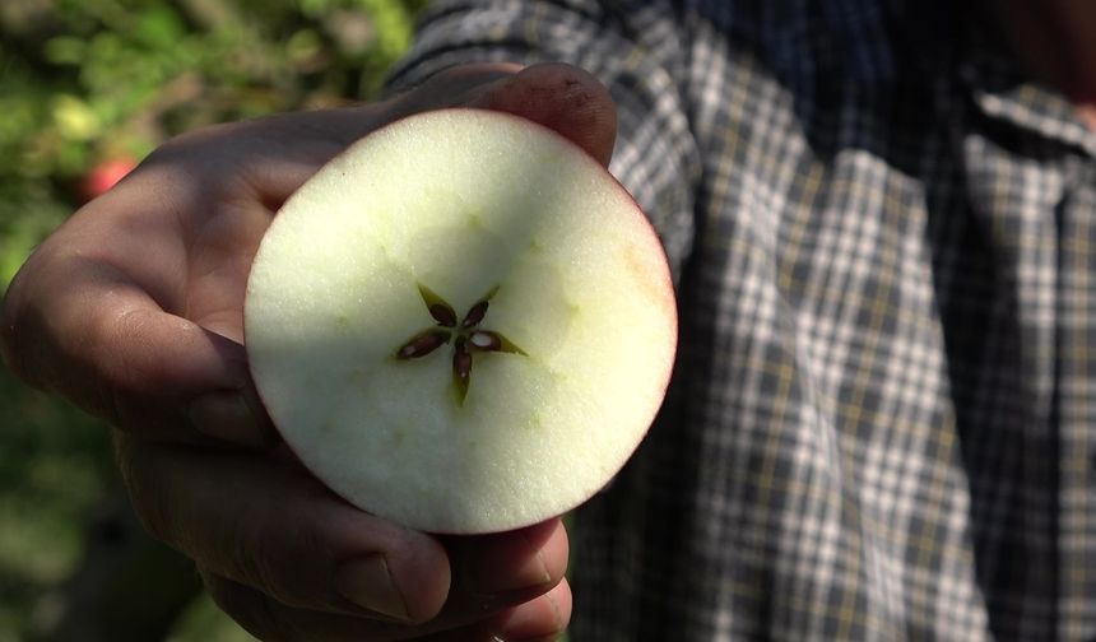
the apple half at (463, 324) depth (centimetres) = 35.8
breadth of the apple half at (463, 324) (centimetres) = 7.2
